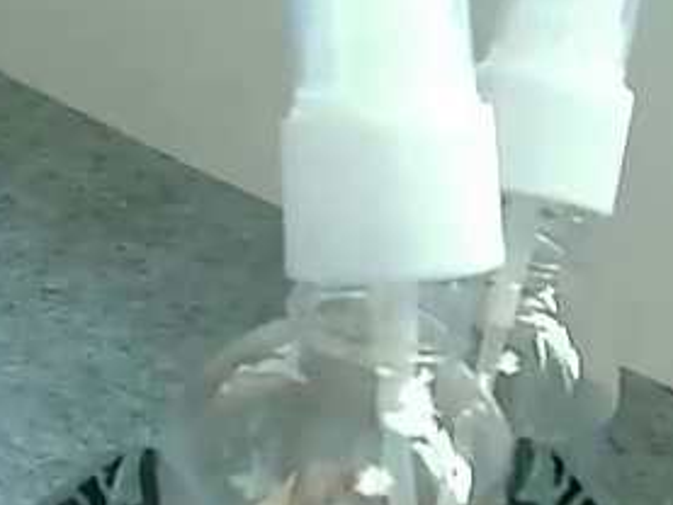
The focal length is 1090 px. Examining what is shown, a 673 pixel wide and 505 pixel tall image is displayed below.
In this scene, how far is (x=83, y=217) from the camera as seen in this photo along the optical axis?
36.3cm

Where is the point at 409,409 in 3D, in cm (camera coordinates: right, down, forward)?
(0.8, 1.7, 11.6)

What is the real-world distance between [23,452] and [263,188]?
0.19m

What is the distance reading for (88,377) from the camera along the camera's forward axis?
280 millimetres

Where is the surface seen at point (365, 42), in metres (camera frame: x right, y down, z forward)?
(0.003, -0.021, 0.108)

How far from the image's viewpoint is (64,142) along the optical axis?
0.42 m

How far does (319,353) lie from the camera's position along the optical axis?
0.388 feet

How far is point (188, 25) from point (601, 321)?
0.626ft

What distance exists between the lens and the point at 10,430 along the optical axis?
25.2 cm

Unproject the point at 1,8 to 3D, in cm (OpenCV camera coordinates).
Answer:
(-14.1, -10.3, 46.6)

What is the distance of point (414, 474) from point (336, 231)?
27 mm

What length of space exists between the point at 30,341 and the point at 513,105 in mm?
183

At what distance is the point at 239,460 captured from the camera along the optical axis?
122 millimetres

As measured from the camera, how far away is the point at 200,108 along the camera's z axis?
1.400ft

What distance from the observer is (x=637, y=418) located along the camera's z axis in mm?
330

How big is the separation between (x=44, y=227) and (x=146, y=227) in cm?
3.4

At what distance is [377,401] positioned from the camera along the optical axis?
116 mm
